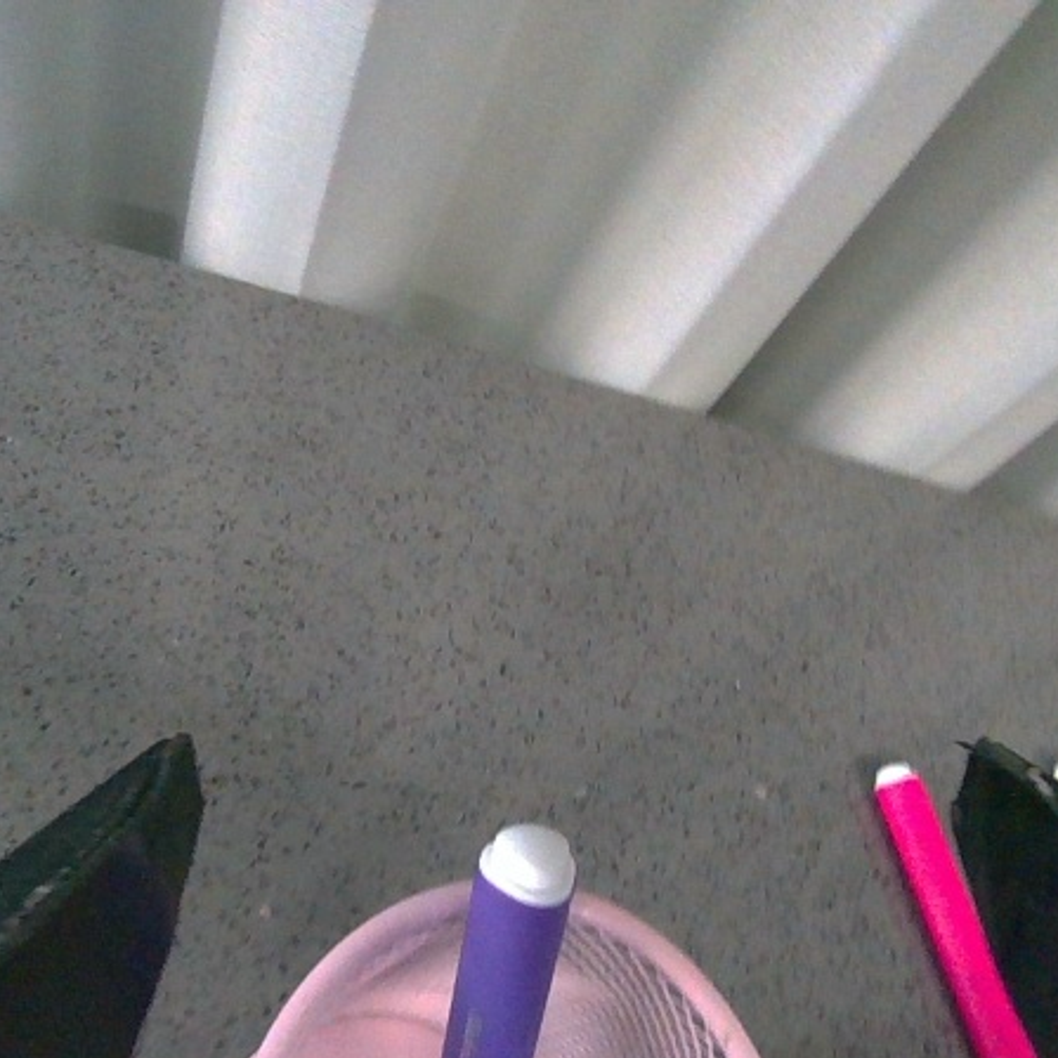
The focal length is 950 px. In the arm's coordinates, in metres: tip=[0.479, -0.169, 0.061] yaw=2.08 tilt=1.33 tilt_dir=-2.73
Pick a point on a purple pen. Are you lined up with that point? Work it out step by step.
Purple pen: pixel (501, 993)
Spot straight below the gripper: (390, 984)
Gap right in the picture ≈ 0.014 m
Gap up in the picture ≈ -0.001 m
Picture right, in the arm's axes = (cos(yaw), sin(yaw)) = (cos(2.08), sin(2.08)) = (-0.487, 0.873)
Picture up, in the arm's axes = (-sin(yaw), cos(yaw)) = (-0.873, -0.487)
Move = gap right × picture right + gap up × picture up = 0.014 × (-0.487, 0.873) + (-0.001) × (-0.873, -0.487) = (-0.006, 0.013) m
New position = tip + move = (0.479, -0.169) + (-0.006, 0.013) = (0.473, -0.156) m
Length of the move = √((-0.006)² + 0.013²) = 0.014 m
Lined up (within 0.02 m)? 0.014 < 0.02, so yes
